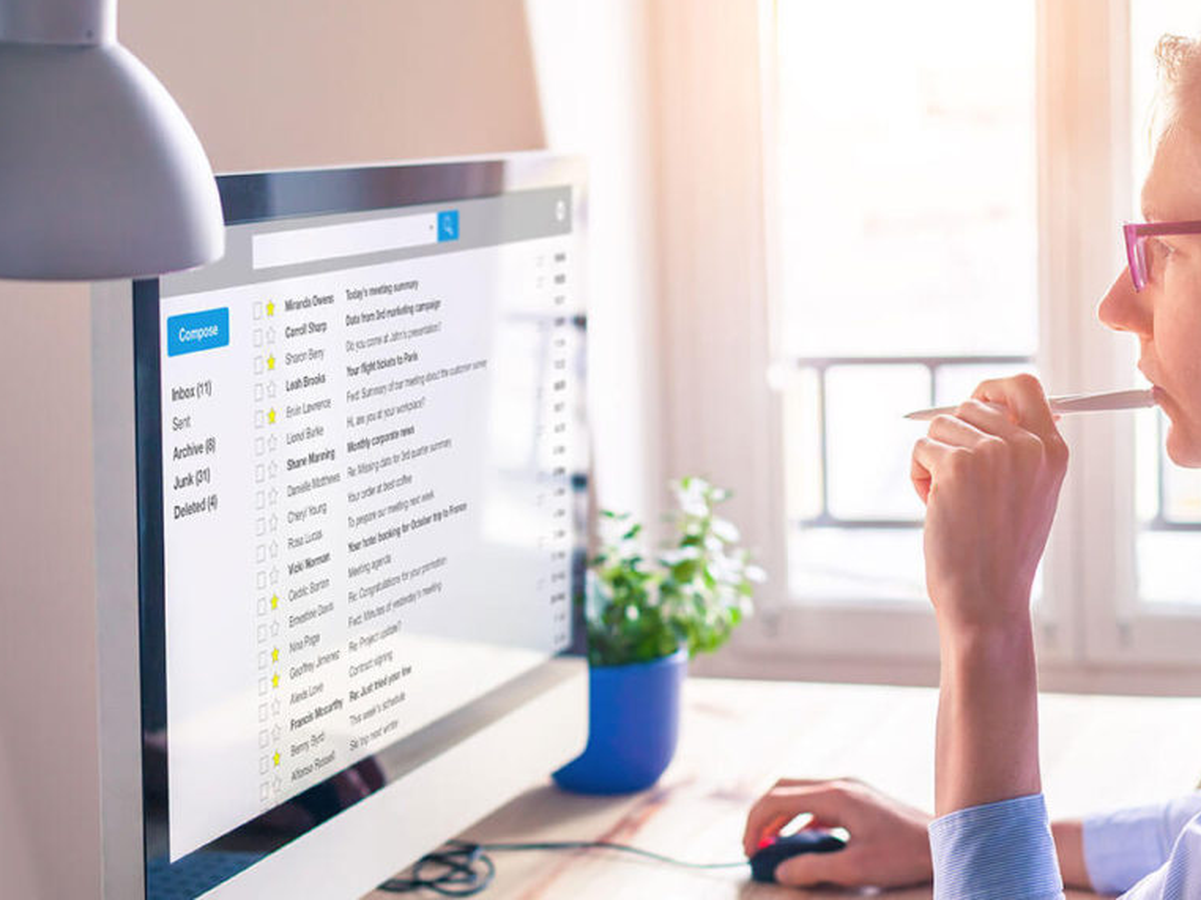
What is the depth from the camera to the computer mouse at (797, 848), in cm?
136.9
